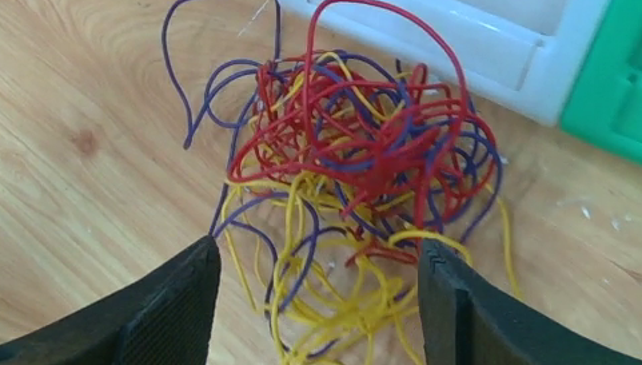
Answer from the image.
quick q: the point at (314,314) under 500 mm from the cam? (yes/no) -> Yes.
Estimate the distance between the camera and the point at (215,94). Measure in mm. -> 272 mm.
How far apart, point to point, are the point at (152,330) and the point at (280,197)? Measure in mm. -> 151 mm.
